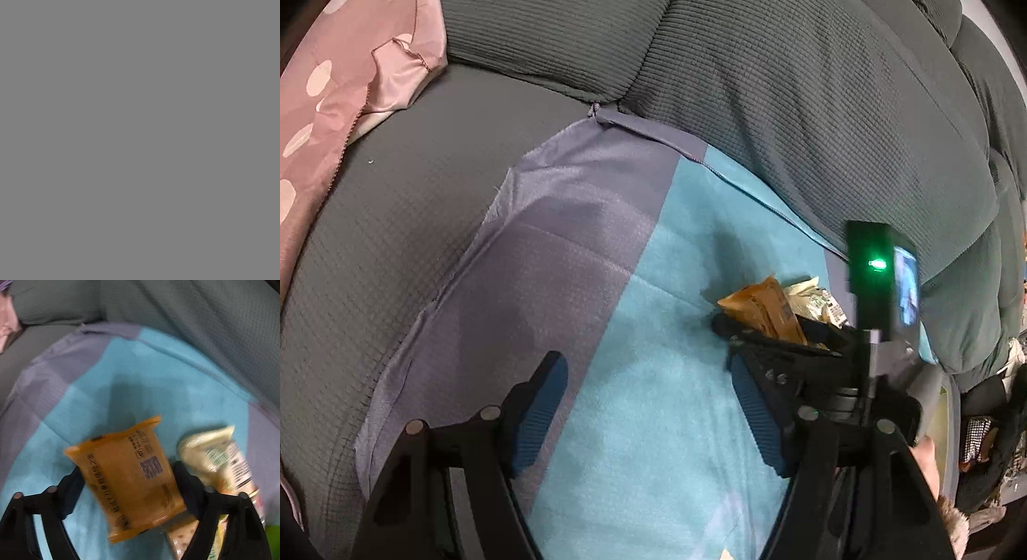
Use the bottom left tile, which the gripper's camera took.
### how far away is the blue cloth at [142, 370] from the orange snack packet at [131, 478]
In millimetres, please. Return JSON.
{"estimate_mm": 128}

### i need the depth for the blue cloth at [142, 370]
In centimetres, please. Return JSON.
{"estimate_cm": 15.9}

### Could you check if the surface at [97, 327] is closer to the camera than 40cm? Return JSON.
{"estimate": true}

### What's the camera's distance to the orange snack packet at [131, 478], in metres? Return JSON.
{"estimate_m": 0.078}

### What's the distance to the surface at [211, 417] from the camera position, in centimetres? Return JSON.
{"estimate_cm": 14.2}

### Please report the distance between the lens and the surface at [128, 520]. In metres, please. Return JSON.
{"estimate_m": 0.067}

